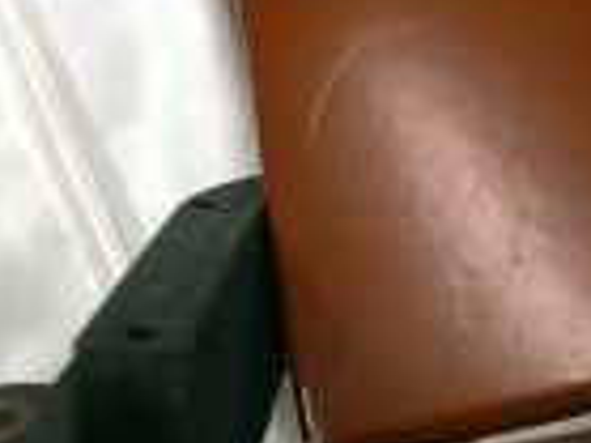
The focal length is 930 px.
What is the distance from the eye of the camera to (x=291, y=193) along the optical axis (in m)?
0.088

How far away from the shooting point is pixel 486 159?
0.085m

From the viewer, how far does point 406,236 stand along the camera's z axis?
8.4 cm

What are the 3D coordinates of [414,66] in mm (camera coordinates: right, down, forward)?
(12, -15, 90)

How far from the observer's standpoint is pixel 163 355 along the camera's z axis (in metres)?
0.068

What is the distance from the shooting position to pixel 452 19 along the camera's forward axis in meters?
0.092

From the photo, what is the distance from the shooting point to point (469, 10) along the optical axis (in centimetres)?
9.2

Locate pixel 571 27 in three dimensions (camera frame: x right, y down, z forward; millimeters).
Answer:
(28, -20, 89)

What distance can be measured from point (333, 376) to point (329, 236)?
13mm

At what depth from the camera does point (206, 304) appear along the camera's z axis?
0.242ft

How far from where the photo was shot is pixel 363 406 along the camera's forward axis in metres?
0.079

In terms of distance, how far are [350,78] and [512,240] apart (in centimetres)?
2.3

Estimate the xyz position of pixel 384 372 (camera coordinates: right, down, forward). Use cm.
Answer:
(0.8, 1.3, 8.0)

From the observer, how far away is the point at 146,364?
6.9cm
